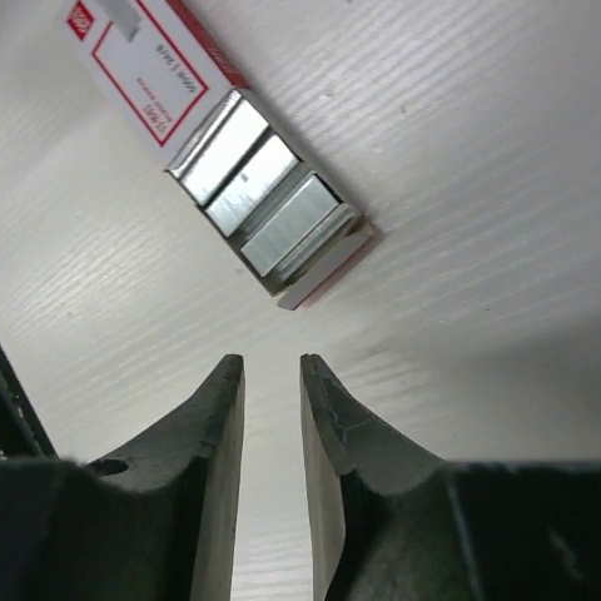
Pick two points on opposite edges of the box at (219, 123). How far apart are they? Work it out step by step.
True span: about 3.9 cm
Edges: (165, 170), (252, 96)
Apparent span = sqrt((252 - 165)^2 + (170 - 96)^2) = 114 px
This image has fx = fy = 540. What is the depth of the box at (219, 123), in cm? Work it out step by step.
Distance from the camera = focal length * true span / apparent span = 540 * 3.9 / 114 = 18.5 cm
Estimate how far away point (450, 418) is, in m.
0.169
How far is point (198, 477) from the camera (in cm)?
6.8
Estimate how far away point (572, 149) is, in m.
0.136
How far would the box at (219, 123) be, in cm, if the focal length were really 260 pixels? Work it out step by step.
Distance from the camera = focal length * true span / apparent span = 260 * 3.9 / 114 = 8.9 cm
